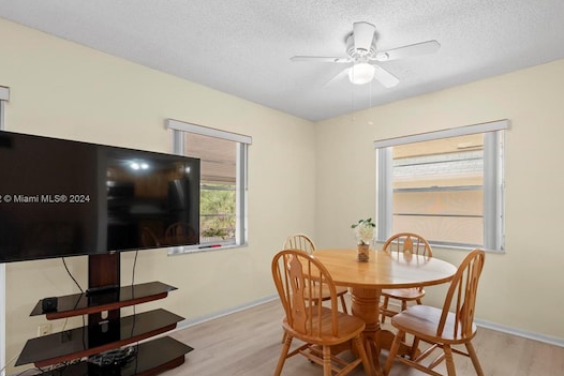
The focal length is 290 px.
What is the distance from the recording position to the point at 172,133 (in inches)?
117

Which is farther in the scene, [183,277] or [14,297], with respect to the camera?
[183,277]

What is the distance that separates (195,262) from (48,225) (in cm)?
139

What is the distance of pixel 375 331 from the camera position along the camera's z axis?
2161mm

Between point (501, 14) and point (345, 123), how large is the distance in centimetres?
231

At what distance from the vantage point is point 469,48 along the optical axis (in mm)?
2357

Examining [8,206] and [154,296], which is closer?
[8,206]

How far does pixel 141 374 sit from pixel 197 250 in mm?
1266

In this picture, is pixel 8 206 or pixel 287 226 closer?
pixel 8 206

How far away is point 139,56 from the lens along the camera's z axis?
2.65 meters

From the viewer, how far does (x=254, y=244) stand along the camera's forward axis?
363cm

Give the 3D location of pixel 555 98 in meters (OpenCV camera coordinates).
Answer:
(2.48, -0.81, 2.50)

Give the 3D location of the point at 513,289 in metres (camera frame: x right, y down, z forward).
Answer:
(2.26, 1.00, 2.64)

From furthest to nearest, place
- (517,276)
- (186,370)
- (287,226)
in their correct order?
(287,226)
(517,276)
(186,370)

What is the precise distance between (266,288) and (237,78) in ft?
8.38

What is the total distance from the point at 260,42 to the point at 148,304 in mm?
2532

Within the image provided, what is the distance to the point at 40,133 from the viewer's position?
229cm

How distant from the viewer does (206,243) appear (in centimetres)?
324

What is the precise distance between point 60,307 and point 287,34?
2466 mm

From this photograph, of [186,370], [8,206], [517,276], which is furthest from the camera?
[517,276]

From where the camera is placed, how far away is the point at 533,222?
2.57 metres

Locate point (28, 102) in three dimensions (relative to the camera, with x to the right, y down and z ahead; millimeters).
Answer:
(-1874, -629, 2251)

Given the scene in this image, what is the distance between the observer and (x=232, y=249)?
3.38m
